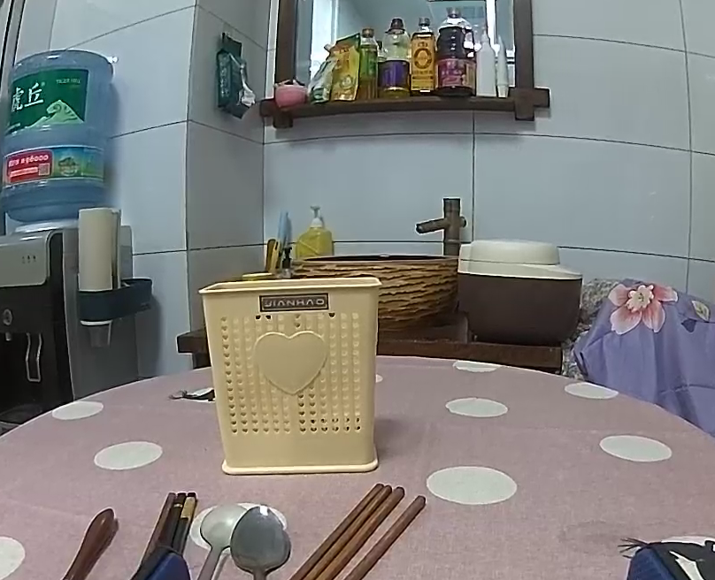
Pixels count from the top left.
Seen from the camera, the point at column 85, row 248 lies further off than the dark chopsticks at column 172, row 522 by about 0.67 metres.
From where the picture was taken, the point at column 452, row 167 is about 1.42 metres away.
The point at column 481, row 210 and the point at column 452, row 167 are 0.14 metres apart.
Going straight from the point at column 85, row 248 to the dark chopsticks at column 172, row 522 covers 0.83 metres.
